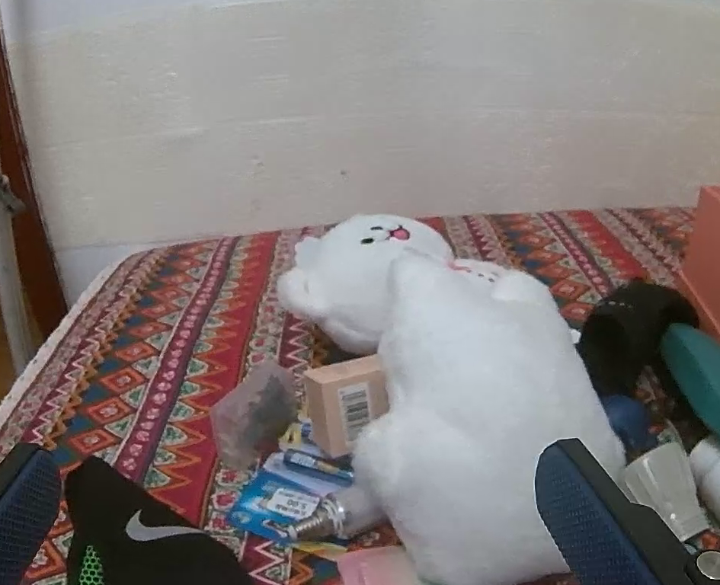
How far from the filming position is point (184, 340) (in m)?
0.514

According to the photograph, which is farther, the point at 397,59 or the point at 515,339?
the point at 397,59

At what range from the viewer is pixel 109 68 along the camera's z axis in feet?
2.267

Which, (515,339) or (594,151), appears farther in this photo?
(594,151)

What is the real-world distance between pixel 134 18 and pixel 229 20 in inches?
5.25

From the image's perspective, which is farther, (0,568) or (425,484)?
(425,484)

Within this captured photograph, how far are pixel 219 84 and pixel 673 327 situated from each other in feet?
2.011

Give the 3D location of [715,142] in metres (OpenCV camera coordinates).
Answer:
(0.567, -0.229, 0.752)

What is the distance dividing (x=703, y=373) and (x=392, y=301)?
8.99 inches

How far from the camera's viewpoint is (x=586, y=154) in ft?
2.509

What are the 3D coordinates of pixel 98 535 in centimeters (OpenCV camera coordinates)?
(-14.4, 14.0, 27.8)

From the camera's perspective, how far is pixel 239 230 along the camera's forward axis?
81.2cm

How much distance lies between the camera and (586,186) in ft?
2.582

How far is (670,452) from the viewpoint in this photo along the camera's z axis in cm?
30.2

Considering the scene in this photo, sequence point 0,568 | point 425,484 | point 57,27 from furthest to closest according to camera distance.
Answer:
point 57,27, point 425,484, point 0,568

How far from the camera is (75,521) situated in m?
0.292

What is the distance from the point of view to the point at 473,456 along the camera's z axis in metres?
0.265

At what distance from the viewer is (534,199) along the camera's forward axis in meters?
0.797

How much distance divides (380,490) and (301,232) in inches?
19.11

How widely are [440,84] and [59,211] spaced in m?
0.595

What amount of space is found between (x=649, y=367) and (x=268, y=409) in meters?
0.312

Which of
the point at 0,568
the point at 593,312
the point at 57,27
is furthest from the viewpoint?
the point at 57,27

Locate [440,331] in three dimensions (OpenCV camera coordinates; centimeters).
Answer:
(4.4, 2.1, 30.9)
